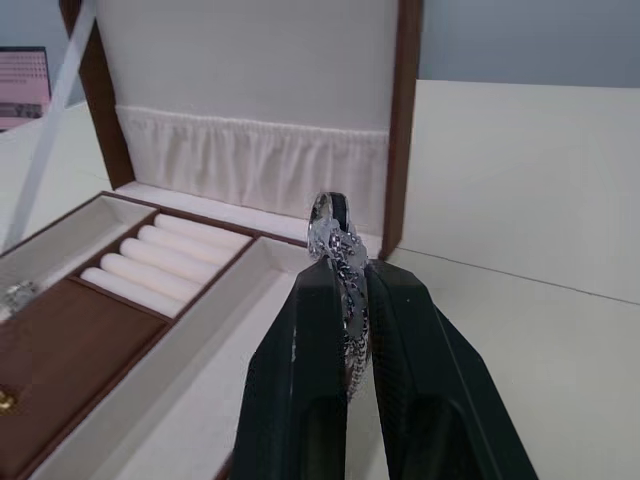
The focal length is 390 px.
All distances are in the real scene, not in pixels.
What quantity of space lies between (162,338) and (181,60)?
0.565ft

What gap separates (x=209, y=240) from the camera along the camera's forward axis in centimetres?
23.4

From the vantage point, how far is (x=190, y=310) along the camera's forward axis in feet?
0.620

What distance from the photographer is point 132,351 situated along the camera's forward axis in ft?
0.561

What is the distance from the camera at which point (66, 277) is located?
216mm

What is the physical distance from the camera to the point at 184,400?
18.0 cm

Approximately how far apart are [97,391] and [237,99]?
171 millimetres

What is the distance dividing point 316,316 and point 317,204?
5.6 centimetres

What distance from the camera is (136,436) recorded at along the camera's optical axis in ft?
0.545

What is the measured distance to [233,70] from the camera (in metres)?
0.228

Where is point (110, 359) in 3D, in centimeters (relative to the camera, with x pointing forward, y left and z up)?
(16.8, 9.0, -5.2)

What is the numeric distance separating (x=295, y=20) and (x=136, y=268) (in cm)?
15.9

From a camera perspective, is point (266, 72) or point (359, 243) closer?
point (359, 243)

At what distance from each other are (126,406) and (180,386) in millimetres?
26

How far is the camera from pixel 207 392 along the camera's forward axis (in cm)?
18.3

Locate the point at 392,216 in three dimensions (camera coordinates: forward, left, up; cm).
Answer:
(20.3, -3.8, 1.2)

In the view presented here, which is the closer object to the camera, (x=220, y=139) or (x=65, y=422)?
(x=65, y=422)

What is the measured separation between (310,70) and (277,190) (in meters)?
0.074

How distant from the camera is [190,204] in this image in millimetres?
274

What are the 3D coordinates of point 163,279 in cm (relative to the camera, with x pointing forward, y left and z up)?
(20.9, 8.3, -2.1)

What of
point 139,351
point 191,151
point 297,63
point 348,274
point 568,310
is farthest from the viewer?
point 191,151

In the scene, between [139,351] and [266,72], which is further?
[266,72]

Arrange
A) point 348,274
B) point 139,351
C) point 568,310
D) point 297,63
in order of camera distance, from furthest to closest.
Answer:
point 568,310 → point 297,63 → point 139,351 → point 348,274
